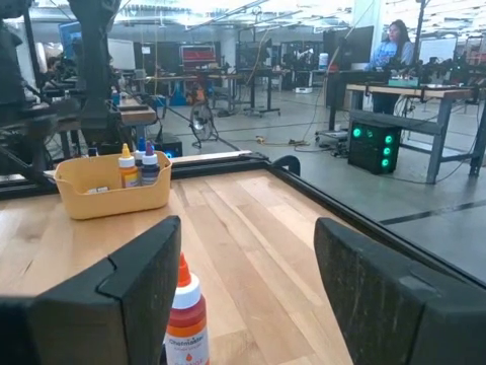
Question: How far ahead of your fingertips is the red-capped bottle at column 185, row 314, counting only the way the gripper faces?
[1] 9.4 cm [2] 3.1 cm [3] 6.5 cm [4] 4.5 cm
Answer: 1

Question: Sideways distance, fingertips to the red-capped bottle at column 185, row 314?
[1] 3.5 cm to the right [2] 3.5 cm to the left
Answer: 2

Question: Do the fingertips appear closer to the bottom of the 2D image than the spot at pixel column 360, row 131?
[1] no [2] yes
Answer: 2

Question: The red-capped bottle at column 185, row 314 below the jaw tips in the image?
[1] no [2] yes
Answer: 2

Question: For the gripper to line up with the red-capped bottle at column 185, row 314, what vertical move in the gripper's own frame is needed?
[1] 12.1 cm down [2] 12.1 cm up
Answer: 1

